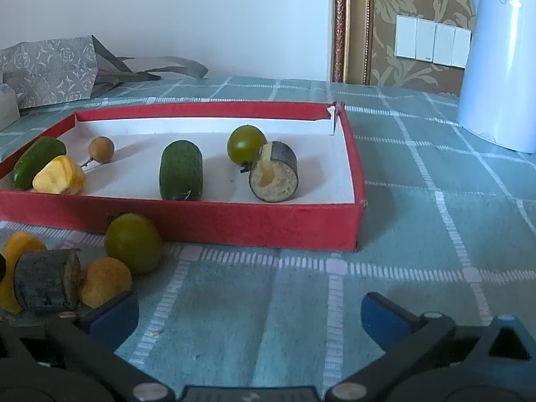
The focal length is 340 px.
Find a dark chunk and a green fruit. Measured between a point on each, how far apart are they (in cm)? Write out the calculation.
Dark chunk: at (48, 280), depth: about 14.9 cm
Green fruit: at (133, 243), depth: about 18.0 cm
Difference across the image: about 4.2 cm
Depth difference = 18.0 - 14.9 = 3.1 cm
Total distance = sqrt(difference across the image^2 + depth difference^2) = sqrt(4.2^2 + 3.1^2) = 5.2 cm
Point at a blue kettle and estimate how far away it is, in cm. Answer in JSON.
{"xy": [519, 69], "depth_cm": 31.1}
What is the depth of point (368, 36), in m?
0.59
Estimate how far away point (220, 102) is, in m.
0.35
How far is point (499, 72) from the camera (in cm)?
33.3
